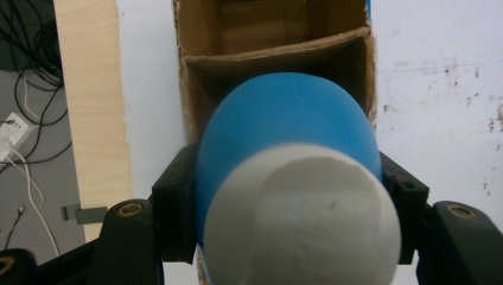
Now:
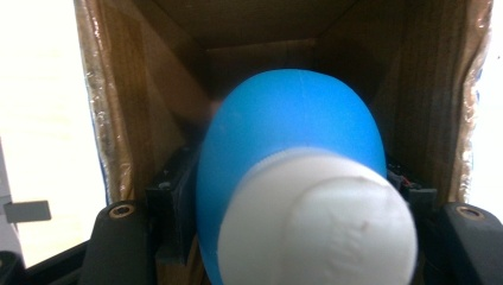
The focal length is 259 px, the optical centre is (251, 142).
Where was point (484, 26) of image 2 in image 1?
[373, 92]
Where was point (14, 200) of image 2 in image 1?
[82, 206]
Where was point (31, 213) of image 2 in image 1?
[95, 216]
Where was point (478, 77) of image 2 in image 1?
[374, 116]
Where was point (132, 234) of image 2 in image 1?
on the gripper
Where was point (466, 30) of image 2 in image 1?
[366, 94]
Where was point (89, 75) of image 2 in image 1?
[183, 122]
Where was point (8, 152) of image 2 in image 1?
[80, 169]
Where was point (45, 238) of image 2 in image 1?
hidden
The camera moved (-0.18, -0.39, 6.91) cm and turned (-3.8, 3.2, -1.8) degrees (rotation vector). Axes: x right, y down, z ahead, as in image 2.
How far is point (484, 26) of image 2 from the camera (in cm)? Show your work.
Same point in image 1: (373, 92)
Lens distortion: small
With the camera's turn undone = (373, 92) rotated by (3.8, -3.2, 1.8) degrees = (359, 79)
Disparity in x = 359 - 484 = -125 px
Pixels from centre = 359 - 251 = 108 px
Depth = (focal length * move right - pixels from centre * move ahead) / disparity = (259 * (-0.18) - 108 * 6.91) / (-125) = (-46.62 - 746.28) / (-125) = -792.9 / (-125) = 6.3 cm
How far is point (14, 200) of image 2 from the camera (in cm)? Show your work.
Same point in image 1: (82, 206)
Lens distortion: small
With the camera's turn undone = (82, 206) rotated by (3.8, -3.2, 1.8) degrees = (61, 185)
Disparity in x = 61 - 14 = 47 px
Pixels from centre = 61 - 251 = -190 px
Depth = (focal length * move right - pixels from centre * move ahead) / disparity = (259 * (-0.18) - (-190) * 6.91) / 47 = (-46.62 - (-1312.9)) / 47 = 1266.28 / 47 = 26.9 cm
